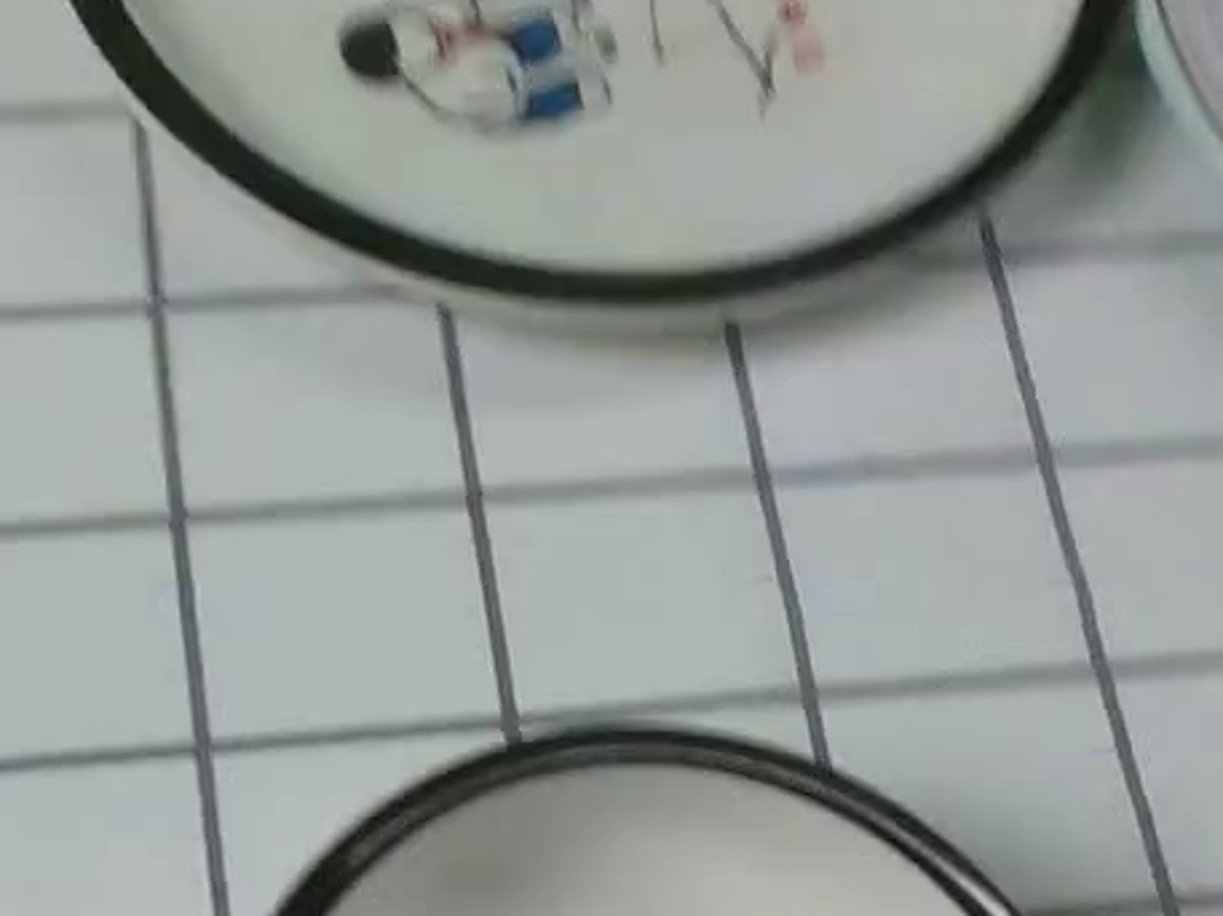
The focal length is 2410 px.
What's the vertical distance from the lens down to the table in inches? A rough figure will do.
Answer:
13 inches
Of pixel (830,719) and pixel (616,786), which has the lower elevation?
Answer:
pixel (830,719)
